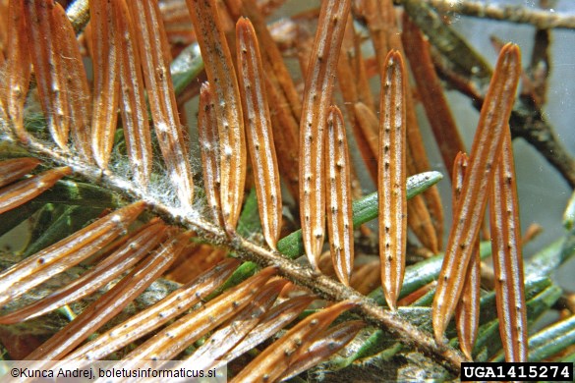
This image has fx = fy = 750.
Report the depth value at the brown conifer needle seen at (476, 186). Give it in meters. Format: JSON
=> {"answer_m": 0.054}
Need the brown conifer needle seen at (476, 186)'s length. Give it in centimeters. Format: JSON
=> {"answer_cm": 2.2}
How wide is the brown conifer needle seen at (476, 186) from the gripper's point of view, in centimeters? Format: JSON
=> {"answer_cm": 0.2}
